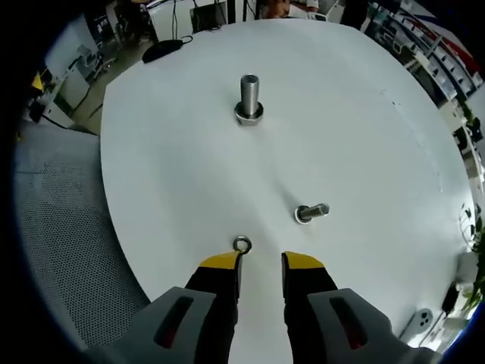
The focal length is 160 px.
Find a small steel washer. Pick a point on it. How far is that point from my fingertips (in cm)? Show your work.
Where the fingertips would meet: pixel (266, 248), depth ≈ 12.8 cm
Small steel washer: pixel (241, 238), depth ≈ 15.7 cm
Ahead = object depth − fingertip depth = 15.7 − 12.8 = 2.9 cm
Right of the fingertips ≈ -2.3 cm
Down from the fingertips ≈ 0.2 cm
Total distance = √(ahead² + right² + down²) = √(2.9² + (-2.3)² + 0.2²) = 3.7 cm
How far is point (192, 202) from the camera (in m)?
0.166
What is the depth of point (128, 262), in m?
0.140
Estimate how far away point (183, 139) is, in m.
0.186
